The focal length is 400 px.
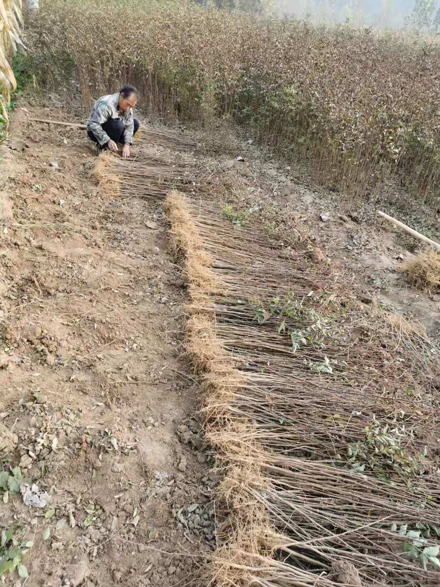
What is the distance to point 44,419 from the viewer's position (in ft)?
6.77

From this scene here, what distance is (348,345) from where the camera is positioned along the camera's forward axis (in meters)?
2.79

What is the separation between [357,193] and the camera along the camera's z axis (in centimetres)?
475

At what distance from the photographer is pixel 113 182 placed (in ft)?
14.2

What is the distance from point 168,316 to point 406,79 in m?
5.32

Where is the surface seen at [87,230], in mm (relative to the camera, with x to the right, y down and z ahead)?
(-1198, -565, 3621)

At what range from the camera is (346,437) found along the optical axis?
2201 mm

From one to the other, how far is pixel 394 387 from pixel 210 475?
128 centimetres

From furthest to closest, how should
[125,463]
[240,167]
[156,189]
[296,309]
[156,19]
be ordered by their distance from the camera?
[156,19]
[240,167]
[156,189]
[296,309]
[125,463]

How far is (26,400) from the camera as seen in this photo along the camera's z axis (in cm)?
215

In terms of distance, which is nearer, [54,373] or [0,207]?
[54,373]

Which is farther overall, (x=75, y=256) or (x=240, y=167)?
(x=240, y=167)

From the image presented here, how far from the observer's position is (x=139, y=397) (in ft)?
7.78

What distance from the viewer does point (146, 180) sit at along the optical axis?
4512 millimetres

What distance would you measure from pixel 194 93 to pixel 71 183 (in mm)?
2775

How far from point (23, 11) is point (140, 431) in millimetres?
10116

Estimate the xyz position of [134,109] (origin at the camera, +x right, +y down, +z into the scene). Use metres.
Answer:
(-1.39, -3.01, 6.54)

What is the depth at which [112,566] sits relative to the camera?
168cm

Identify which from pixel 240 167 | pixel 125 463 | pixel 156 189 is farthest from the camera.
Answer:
pixel 240 167

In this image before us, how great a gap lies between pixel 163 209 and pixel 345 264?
190 centimetres

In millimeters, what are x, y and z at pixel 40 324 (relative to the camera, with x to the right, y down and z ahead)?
(-1159, 199, 2594)

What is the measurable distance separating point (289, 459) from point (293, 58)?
18.9 feet

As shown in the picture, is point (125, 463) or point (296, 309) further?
point (296, 309)
